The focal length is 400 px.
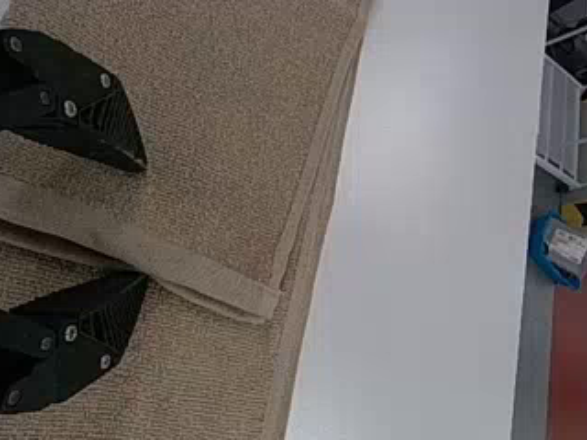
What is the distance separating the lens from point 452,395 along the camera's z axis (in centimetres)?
29.7

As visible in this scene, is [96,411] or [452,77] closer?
[96,411]

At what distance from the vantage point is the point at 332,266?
25.9 cm

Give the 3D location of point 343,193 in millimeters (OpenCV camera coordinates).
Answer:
(34, -18, 271)

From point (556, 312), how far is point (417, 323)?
1892 mm

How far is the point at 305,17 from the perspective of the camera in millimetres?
261

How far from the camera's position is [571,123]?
1889 millimetres

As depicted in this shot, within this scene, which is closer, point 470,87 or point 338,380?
point 338,380

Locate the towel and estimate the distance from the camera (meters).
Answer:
[213,279], 0.199 meters

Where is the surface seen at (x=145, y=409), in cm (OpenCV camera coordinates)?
(-7.1, 9.1, 18.9)

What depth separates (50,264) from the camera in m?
0.180

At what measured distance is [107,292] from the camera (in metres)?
0.160

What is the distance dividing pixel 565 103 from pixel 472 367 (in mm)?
2059

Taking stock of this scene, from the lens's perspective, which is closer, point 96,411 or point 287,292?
point 96,411

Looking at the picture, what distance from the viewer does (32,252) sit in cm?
17.4

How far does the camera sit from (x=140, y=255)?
184 mm

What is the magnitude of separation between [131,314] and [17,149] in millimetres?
87

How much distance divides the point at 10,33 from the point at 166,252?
0.343 feet
